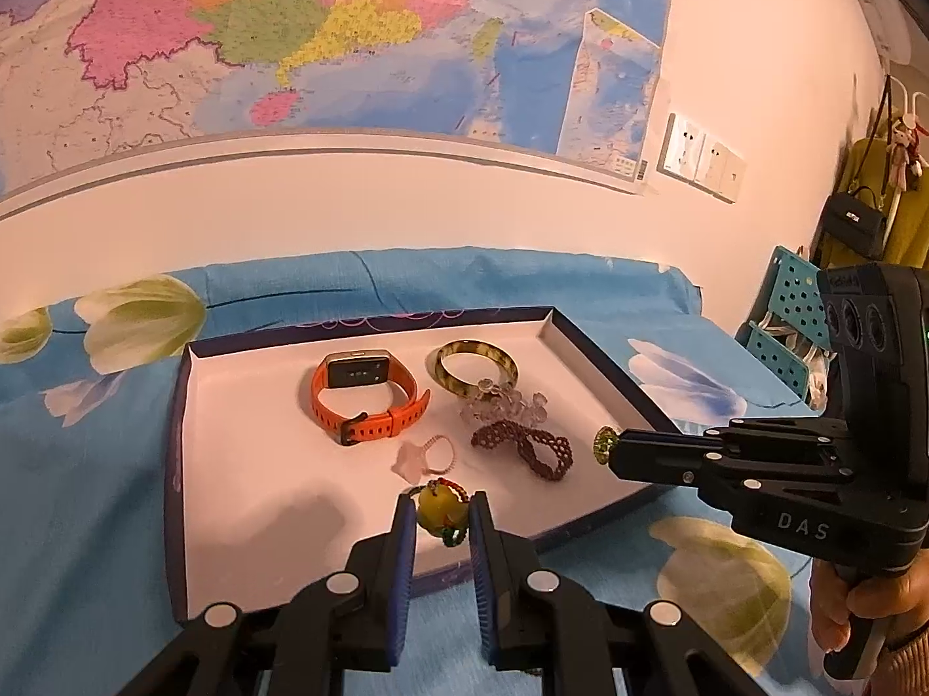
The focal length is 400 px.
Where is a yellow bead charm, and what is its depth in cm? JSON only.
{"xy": [440, 511], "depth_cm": 12.4}
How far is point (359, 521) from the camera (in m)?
0.193
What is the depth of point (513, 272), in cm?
40.6
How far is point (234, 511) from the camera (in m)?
0.181
